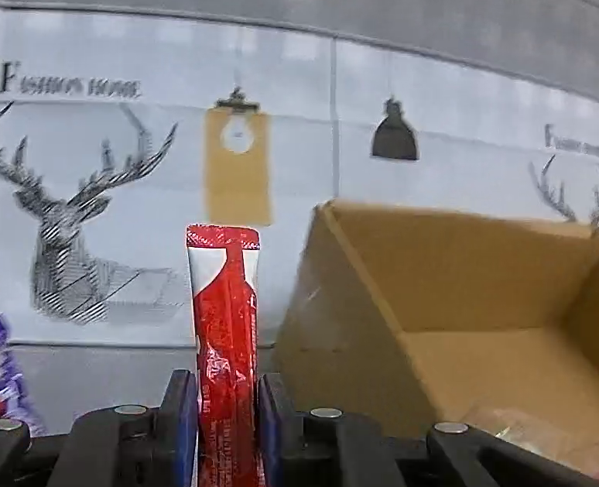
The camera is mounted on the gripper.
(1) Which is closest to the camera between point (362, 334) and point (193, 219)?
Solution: point (362, 334)
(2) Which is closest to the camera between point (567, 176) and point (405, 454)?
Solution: point (405, 454)
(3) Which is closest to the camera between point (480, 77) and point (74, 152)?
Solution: point (74, 152)
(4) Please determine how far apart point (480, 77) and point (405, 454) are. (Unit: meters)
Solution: 0.640
